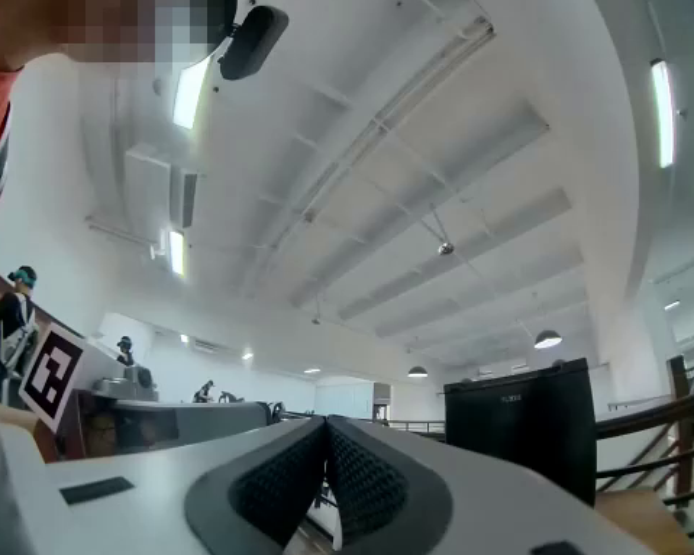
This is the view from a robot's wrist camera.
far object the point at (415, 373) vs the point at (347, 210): The point at (415, 373).
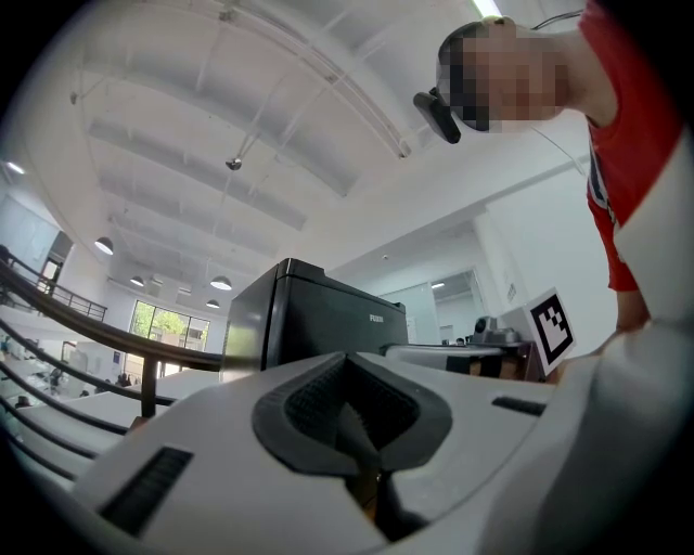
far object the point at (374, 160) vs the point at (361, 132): The point at (374, 160).
